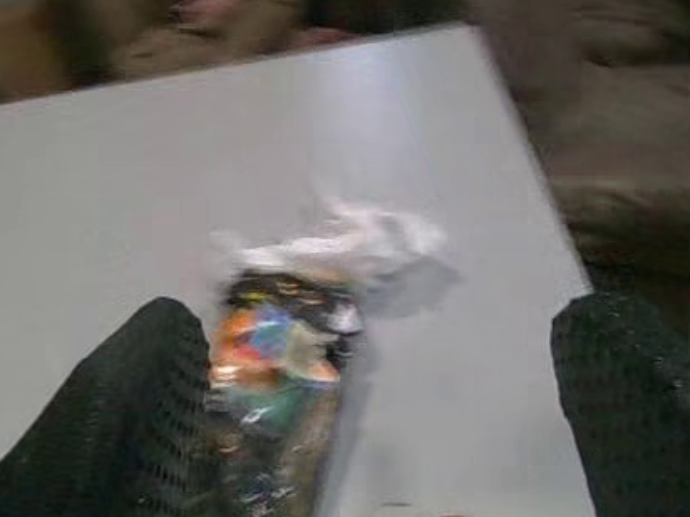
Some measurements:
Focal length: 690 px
[request] Verify: the surface at (292, 263) has smaller depth from the camera than the wrapper located at (272, 410).
[reply] no
[request] Along the viewing direction, how far away is the surface at (275, 397)? Answer in a sentence.
[reply] It's roughly 240 millimeters from the lens.
[request] What's the distance to the surface at (585, 327) from the camera position? Answer in a sentence.
[reply] It's roughly 91 millimeters from the lens.
